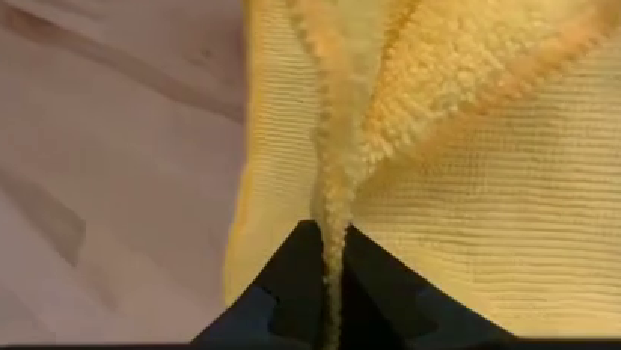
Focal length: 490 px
Operator: The point at [190, 76] is how far from the camera?
Robot: roughly 214 mm
Operator: Between the point at [579, 230] and the point at [189, 278], what's the distance?
Robot: roughly 160 mm
Operator: What's the distance from my viewpoint to the point at [131, 239]?
Robot: roughly 243 mm
Operator: ok so the point at [83, 258] and the point at [189, 278], which one is further away from the camera in this shot
Robot: the point at [83, 258]
